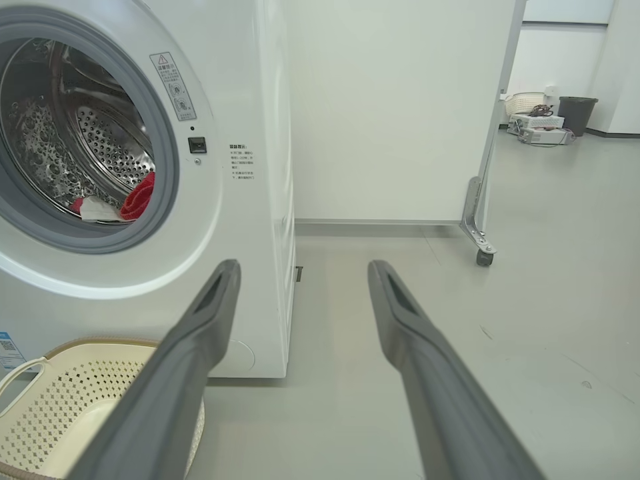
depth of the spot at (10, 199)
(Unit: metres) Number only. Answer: 0.425
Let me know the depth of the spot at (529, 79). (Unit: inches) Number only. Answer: 101.8
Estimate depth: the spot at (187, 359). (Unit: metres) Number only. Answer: 0.066
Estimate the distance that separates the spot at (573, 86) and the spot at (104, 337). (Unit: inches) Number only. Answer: 132.6
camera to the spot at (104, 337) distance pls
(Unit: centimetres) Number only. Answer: 51.5
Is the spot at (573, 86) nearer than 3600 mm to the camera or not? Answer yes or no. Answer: Yes.
